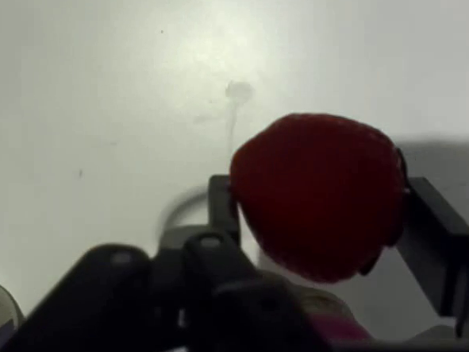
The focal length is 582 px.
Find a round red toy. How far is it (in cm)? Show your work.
Pixel: (315, 193)
Endpoints: (274, 121), (374, 261)
Span in pixels = √((374 - 274)² + (261 - 121)²) = 172 px
Actual span ≈ 4.5 cm
Depth = focal length × actual span / span in pixels = 582 × 4.5 / 172 = 15.2 cm
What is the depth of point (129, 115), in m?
0.290
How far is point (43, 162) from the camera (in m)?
0.298
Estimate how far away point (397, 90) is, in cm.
27.0
